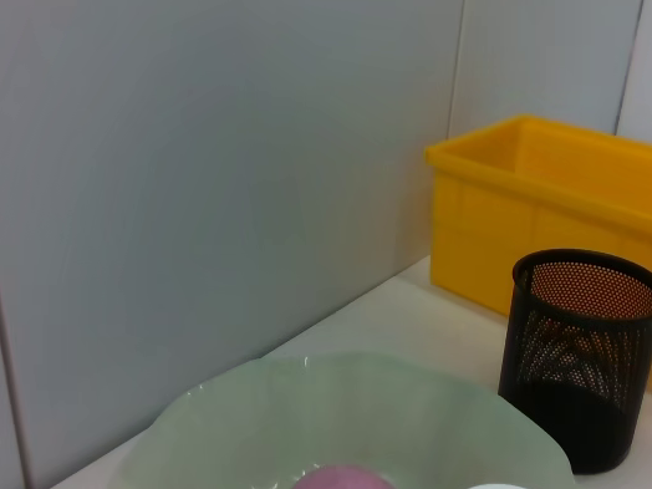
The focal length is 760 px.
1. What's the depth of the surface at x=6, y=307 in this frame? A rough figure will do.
Approx. 15 in
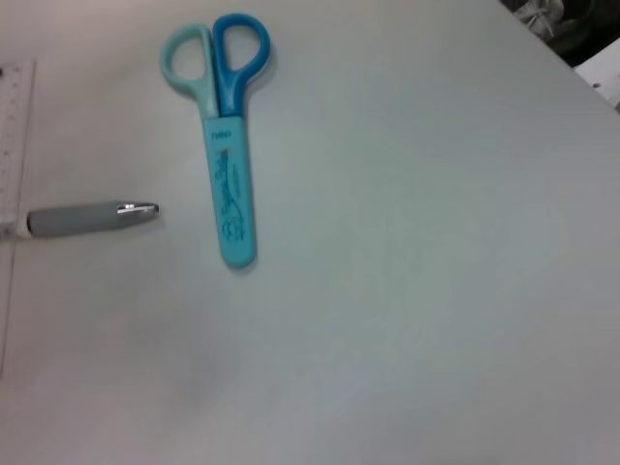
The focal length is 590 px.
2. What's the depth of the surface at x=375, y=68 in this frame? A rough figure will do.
Approx. 11 in
